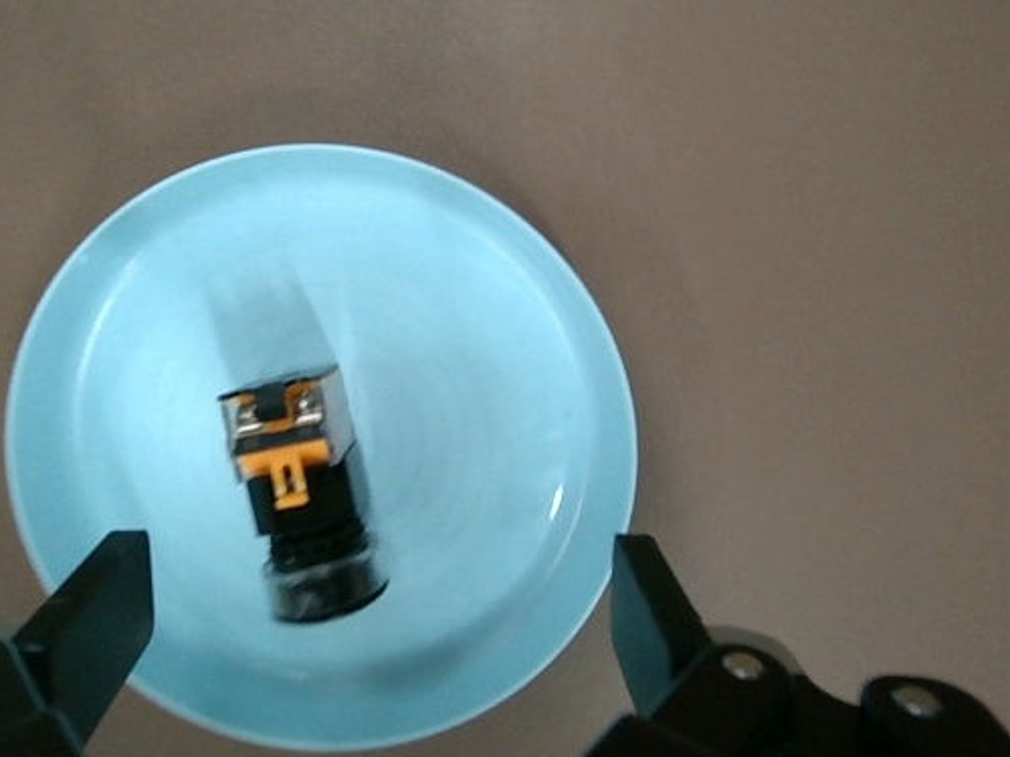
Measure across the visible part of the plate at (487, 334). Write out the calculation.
True size ≈ 18.8 cm
Edge pixels: (115, 212), (533, 678)
Size in pixels = sqrt((533 - 115)^2 + (678 - 212)^2) = 626 px
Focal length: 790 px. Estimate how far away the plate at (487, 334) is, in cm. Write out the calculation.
Depth = focal length * true size / size in pixels = 790 * 18.8 / 626 = 23.7 cm
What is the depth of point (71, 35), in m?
0.235
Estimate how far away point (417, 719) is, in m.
0.244
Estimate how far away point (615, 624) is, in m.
0.148
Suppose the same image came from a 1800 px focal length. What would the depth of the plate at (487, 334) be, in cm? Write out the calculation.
Depth = focal length * true size / size in pixels = 1800 * 18.8 / 626 = 54.1 cm
